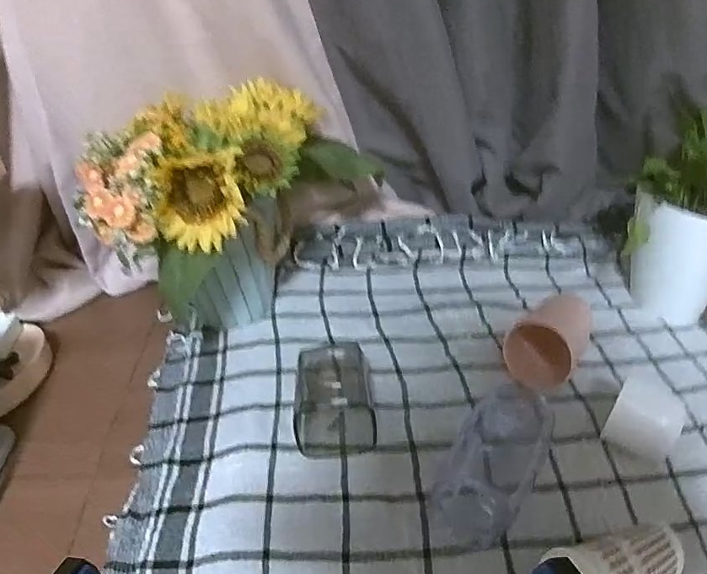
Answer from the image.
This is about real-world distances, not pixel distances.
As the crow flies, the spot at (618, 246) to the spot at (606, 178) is 10.8 cm.
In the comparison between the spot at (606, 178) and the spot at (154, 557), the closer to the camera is the spot at (154, 557).
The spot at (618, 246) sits 69.1 cm from the camera.
